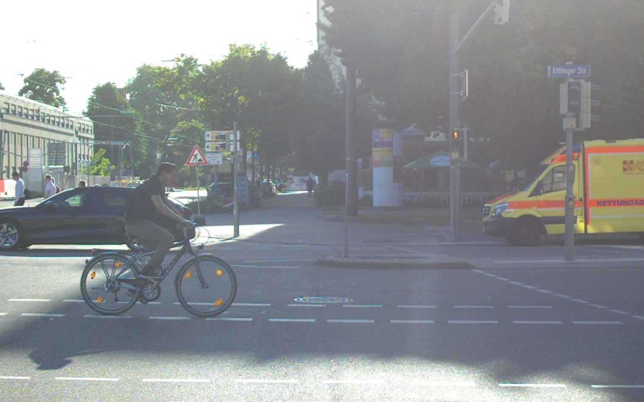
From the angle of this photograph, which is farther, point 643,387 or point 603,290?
point 603,290

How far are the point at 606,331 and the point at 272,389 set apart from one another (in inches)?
228

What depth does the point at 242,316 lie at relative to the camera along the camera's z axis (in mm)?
16810

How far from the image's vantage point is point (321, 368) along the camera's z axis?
1250cm

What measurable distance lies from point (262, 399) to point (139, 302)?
6303 mm

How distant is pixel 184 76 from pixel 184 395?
6871 cm

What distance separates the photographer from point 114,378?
459 inches

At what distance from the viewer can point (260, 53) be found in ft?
249

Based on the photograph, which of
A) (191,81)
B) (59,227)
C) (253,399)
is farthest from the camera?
(191,81)

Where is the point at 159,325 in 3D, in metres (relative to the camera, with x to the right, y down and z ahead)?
(-1.76, 1.34, 15.77)

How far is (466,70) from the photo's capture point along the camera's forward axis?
1597 inches

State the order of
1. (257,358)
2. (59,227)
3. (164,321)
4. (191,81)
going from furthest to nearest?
(191,81) > (59,227) > (164,321) > (257,358)

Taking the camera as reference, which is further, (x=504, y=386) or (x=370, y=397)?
(x=504, y=386)

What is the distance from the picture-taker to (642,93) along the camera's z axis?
4424 cm

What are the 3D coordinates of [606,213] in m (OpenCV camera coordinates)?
(7.30, 0.32, 37.18)

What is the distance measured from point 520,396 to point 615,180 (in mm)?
27023

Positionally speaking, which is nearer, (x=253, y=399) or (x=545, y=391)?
(x=253, y=399)

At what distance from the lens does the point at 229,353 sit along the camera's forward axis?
13.4 meters

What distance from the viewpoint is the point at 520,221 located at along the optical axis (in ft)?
122

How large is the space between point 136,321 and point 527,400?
256 inches

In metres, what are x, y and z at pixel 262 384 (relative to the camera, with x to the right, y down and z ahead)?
(-0.47, 1.43, 11.33)

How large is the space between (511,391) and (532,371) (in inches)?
42.5

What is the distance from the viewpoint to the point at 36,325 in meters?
15.4
